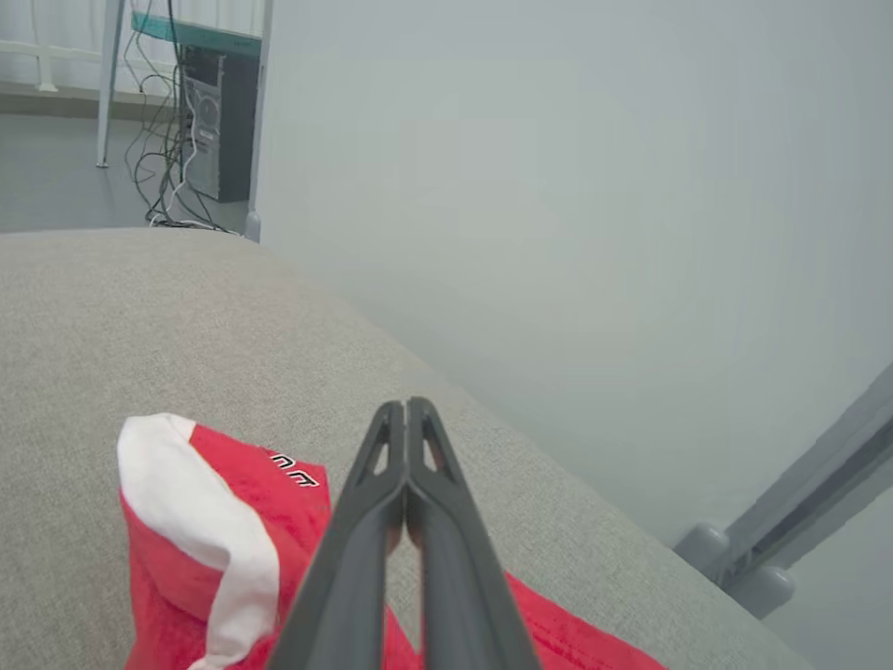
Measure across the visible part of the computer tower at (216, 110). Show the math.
Real size ≈ 45.5 cm
Endpoints: (210, 197), (221, 53)
Size in pixels = √((221 − 210)² + (197 − 53)²) = 144 px
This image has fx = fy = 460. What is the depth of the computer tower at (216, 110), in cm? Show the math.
Depth = focal length × real size / size in pixels = 460 × 45.5 / 144 = 145.3 cm
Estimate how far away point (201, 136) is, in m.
1.567
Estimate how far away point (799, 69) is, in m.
0.377
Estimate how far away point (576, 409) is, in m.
0.599
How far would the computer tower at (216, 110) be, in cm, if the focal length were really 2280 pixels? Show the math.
Depth = focal length × real size / size in pixels = 2280 × 45.5 / 144 = 720.4 cm
